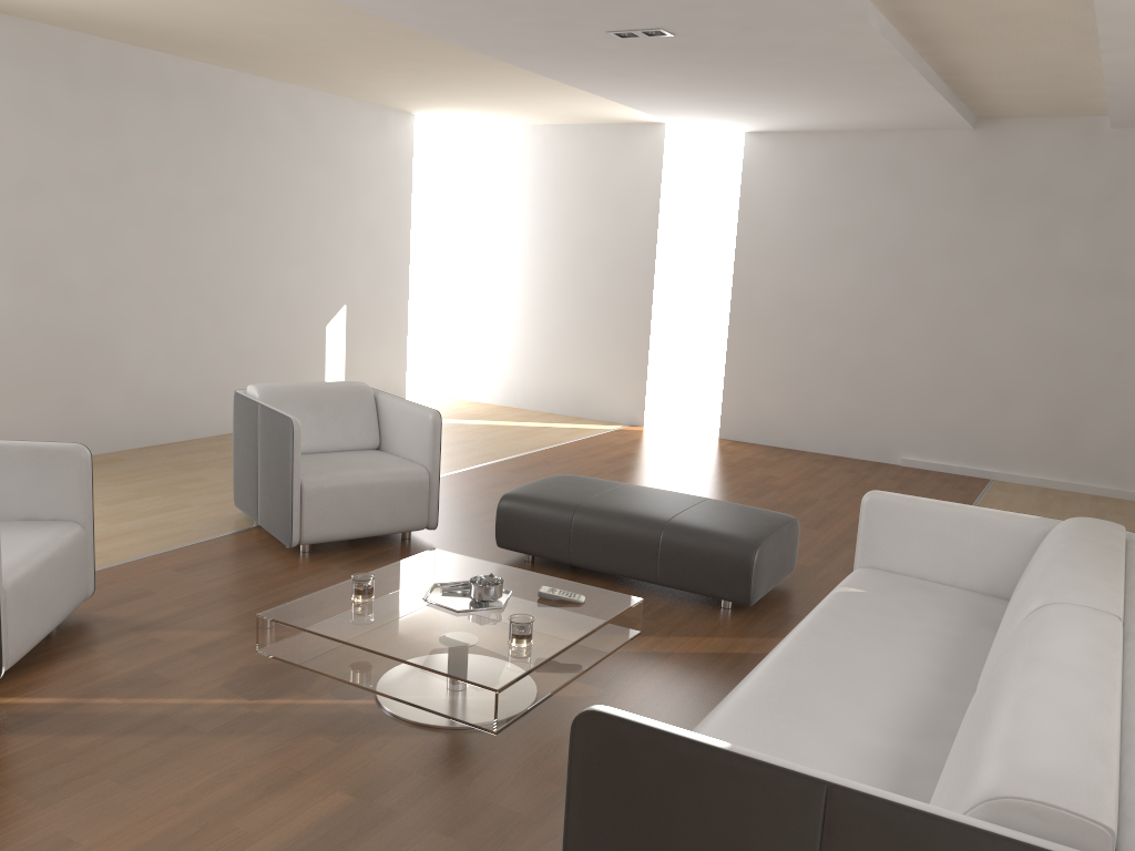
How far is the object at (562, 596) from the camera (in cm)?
333.2
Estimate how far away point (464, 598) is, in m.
3.288
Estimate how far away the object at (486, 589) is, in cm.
328.0
